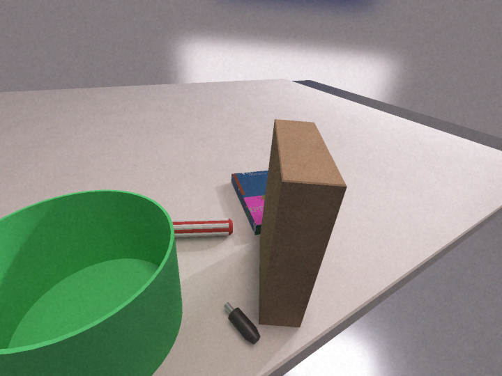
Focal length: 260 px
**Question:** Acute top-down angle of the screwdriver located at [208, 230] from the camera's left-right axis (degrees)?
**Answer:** 7

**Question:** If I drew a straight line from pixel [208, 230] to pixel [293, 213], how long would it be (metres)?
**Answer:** 0.16

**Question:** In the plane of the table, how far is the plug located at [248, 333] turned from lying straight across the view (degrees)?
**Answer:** 47

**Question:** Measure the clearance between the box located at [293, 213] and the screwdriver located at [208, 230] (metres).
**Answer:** 0.03

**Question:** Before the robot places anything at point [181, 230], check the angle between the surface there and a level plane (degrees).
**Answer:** 66

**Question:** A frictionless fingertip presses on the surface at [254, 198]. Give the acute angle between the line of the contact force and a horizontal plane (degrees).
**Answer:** 90

